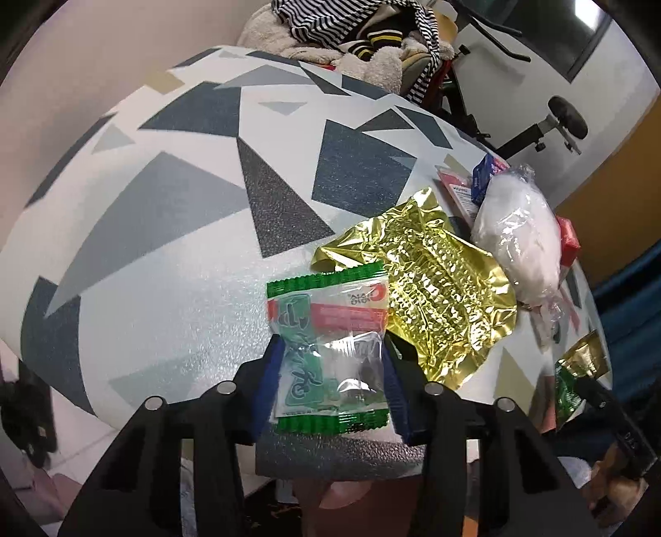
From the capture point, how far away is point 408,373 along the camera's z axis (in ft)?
0.300

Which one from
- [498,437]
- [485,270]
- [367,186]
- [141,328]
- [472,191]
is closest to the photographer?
[498,437]

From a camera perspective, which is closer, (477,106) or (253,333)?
(253,333)

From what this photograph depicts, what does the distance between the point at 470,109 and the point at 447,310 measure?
1385mm

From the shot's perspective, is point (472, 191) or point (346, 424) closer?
point (346, 424)

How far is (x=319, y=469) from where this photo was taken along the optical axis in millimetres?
107

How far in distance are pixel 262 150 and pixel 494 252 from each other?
0.691 ft

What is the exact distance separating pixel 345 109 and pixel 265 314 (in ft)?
0.981

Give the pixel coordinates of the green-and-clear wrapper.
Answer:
(331, 343)

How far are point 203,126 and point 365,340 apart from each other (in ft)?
0.766

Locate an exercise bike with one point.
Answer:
(550,124)

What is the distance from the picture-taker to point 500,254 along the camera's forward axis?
165mm

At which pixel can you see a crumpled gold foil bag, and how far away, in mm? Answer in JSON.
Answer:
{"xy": [438, 289], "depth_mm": 153}

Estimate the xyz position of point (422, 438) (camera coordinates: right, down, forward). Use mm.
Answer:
(29, 51, 63)

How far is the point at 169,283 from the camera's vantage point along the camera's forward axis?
124 millimetres

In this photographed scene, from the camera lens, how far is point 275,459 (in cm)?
10.3

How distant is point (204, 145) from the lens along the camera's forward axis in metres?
0.181

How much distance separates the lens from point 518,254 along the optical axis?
158 mm

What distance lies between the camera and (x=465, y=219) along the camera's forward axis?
0.760ft

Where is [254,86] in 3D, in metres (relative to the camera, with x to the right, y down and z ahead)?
(-0.098, -0.249, 0.259)
